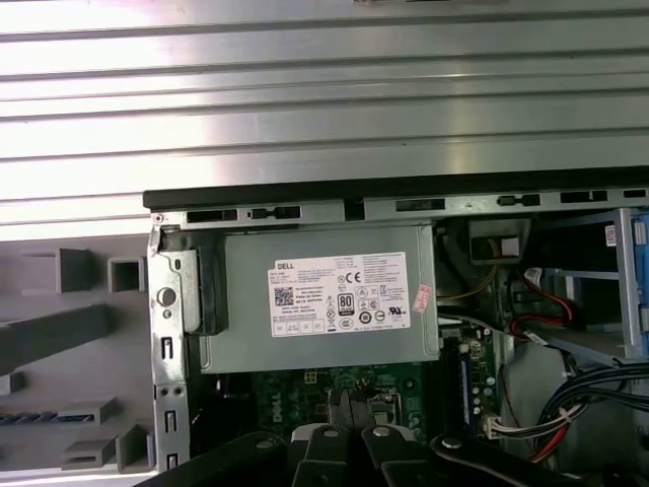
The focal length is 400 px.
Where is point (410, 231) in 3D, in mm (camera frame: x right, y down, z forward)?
(48, -10, 224)

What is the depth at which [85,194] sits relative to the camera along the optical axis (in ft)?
1.24

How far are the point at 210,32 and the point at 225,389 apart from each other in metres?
0.33

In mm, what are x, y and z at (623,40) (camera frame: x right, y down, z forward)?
(294, -205, 390)

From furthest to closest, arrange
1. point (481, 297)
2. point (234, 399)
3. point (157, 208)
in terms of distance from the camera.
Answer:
point (481, 297) > point (234, 399) > point (157, 208)

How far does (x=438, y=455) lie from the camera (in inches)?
3.93

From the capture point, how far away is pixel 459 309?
0.37 meters

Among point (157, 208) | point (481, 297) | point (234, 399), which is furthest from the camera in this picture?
point (481, 297)

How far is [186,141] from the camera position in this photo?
382 millimetres

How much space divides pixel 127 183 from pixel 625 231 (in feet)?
1.28

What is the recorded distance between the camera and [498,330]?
355 mm

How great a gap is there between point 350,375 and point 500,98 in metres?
0.30

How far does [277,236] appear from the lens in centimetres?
22.3

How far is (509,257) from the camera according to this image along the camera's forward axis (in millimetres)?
230

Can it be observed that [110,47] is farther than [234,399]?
Yes

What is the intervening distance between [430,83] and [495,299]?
216 millimetres

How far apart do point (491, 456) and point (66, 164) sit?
422mm

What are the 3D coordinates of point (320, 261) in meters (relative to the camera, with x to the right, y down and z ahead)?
(-0.001, 0.007, 0.224)

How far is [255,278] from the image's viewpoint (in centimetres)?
22.3

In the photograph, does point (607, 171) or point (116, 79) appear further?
point (116, 79)

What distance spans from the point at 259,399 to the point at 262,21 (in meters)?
0.36

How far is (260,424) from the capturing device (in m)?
0.36

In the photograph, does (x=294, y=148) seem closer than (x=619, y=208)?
No
